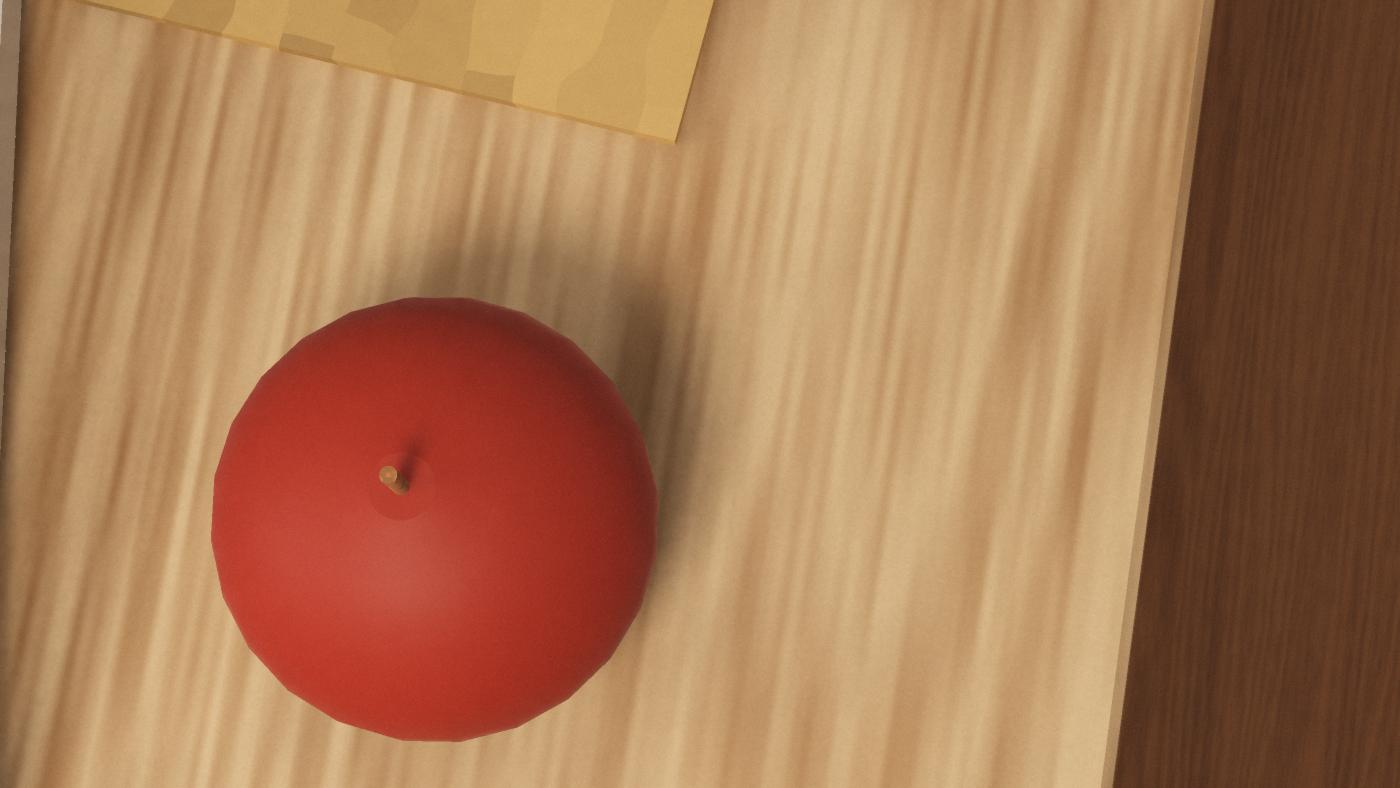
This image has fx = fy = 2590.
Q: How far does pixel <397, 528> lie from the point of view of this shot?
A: Pixel <397, 528> sits 36.2 cm from the camera.
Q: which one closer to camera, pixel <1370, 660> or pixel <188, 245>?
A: Out of pixel <1370, 660> and pixel <188, 245>, closest to the camera is pixel <188, 245>.
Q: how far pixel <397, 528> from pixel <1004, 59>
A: Going straight from pixel <397, 528> to pixel <1004, 59> covers 14.0 cm.
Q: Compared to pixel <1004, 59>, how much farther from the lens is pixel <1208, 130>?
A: Subtracting the depth of pixel <1004, 59> from that of pixel <1208, 130> gives 96.5 cm.
